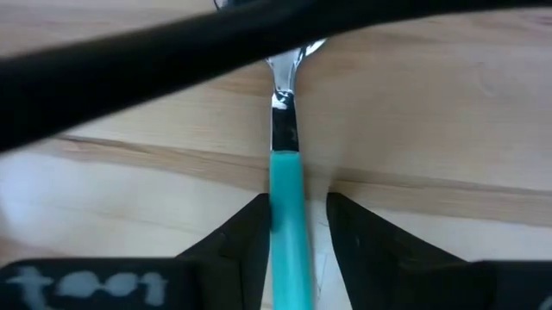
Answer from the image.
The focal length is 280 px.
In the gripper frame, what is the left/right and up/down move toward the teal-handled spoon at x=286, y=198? left 0.3 inches, up 0.1 inches
